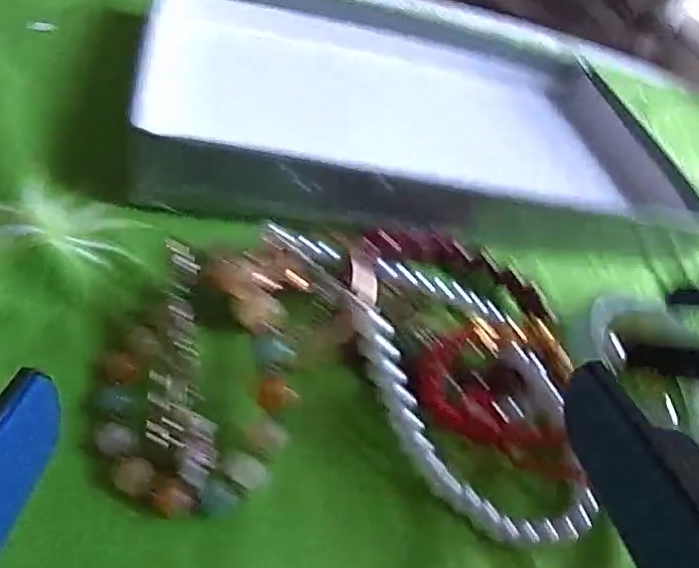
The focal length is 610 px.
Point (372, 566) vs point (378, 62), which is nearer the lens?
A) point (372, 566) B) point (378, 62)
A

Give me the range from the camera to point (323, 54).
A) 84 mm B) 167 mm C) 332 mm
C

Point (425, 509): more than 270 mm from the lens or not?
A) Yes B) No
B

